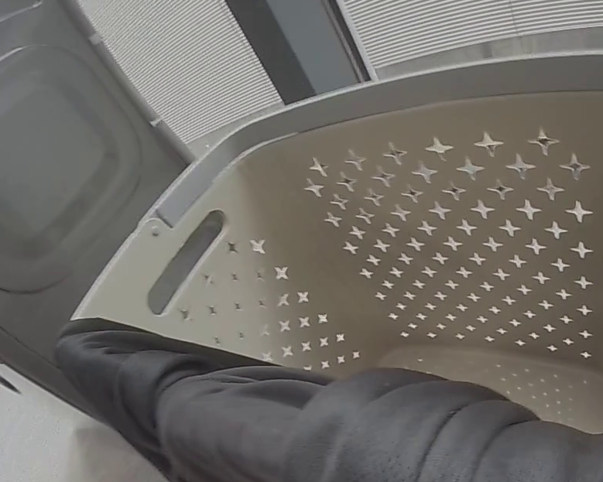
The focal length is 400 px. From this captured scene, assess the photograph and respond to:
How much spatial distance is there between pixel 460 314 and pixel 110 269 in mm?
353

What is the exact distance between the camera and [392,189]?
0.363 m

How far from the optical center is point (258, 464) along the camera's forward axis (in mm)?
155

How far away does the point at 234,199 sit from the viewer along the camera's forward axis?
411mm

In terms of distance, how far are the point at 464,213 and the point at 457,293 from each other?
116mm

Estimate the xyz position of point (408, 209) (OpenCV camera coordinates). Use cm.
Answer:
(9.5, -3.1, 36.8)

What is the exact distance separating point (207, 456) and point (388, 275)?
316 millimetres

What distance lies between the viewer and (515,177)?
281 mm

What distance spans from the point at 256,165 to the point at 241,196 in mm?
32

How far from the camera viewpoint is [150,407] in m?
0.218

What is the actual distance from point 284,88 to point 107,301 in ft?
1.512

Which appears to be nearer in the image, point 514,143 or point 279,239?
point 514,143

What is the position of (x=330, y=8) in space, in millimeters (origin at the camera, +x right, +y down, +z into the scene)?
(25, -405, 697)

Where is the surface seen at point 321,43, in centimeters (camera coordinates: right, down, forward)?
(1.7, -32.4, 67.4)

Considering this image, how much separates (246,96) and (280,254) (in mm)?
562

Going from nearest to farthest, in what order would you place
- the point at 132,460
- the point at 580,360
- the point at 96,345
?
the point at 96,345, the point at 580,360, the point at 132,460

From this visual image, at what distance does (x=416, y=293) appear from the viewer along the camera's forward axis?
17.75 inches

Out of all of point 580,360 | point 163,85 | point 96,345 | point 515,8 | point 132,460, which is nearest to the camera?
point 96,345

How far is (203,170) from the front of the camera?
396 mm

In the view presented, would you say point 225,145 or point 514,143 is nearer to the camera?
point 514,143

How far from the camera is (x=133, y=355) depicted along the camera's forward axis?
24.4cm

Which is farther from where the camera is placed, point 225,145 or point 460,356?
point 460,356

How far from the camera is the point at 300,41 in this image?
0.633 m
